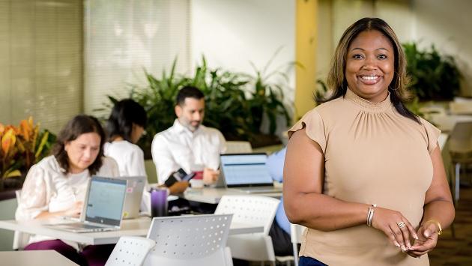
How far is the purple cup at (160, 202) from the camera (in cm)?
557.0
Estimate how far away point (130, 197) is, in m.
5.62
